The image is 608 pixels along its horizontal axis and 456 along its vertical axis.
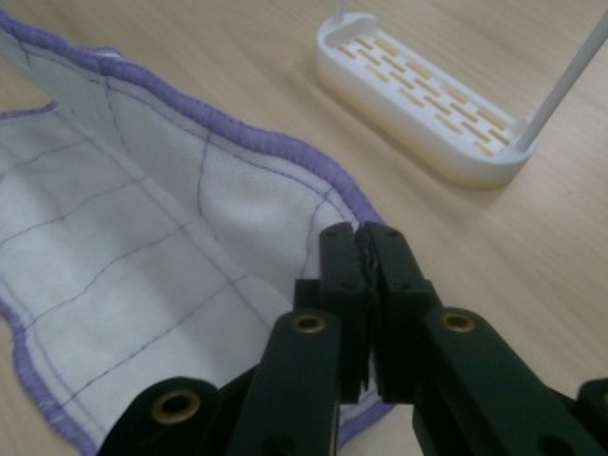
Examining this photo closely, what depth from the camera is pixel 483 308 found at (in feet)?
0.687

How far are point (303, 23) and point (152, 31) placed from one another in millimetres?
115

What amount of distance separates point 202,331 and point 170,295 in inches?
0.97

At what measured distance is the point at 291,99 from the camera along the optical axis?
282mm

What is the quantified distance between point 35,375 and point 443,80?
289 millimetres

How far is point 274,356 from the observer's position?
0.064 meters

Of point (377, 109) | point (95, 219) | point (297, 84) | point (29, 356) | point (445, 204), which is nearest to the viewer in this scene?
point (29, 356)

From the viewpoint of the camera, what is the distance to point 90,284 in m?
0.201

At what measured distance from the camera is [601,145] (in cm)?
28.0

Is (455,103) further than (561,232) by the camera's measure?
Yes

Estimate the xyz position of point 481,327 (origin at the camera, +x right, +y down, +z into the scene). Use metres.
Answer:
(0.031, 0.017, 0.070)

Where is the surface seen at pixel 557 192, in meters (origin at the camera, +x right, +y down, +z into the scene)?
(0.161, -0.022, 0.255)

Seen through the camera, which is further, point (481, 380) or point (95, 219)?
point (95, 219)

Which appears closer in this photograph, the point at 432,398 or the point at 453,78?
the point at 432,398

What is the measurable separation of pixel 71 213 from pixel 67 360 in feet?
0.259

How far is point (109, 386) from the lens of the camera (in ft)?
0.582

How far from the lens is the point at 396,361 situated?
0.079 m

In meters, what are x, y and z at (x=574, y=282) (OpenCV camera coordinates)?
(0.150, 0.030, 0.221)

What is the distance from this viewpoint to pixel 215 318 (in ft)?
0.644

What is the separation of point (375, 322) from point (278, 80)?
0.243m

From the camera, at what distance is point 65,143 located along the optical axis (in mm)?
248

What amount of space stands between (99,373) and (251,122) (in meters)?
0.167

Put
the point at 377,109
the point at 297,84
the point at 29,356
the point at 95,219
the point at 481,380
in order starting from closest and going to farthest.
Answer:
1. the point at 481,380
2. the point at 29,356
3. the point at 95,219
4. the point at 377,109
5. the point at 297,84
